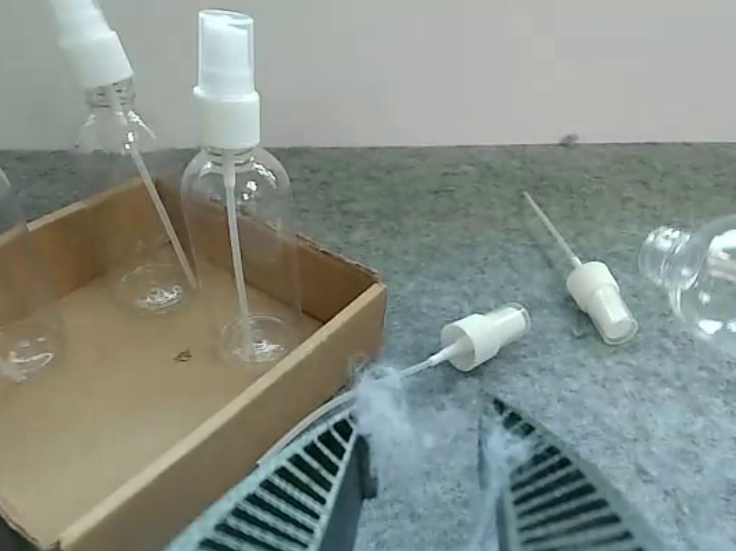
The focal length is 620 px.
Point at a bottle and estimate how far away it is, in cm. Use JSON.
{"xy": [237, 198], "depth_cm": 22.7}
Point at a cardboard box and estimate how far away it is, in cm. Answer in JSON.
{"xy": [99, 454], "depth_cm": 23.7}
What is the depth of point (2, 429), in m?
0.243
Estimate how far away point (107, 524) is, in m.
0.177
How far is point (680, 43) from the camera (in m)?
0.435
